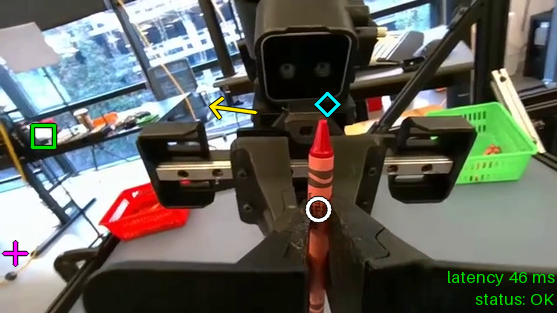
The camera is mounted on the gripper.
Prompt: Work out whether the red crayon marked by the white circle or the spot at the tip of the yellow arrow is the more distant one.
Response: The spot at the tip of the yellow arrow

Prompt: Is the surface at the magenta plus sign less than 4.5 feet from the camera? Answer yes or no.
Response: No

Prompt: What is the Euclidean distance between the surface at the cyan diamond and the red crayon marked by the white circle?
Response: 0.3 feet

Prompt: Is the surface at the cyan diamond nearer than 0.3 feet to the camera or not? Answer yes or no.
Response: No

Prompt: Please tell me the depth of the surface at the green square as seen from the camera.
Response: 6.4 feet

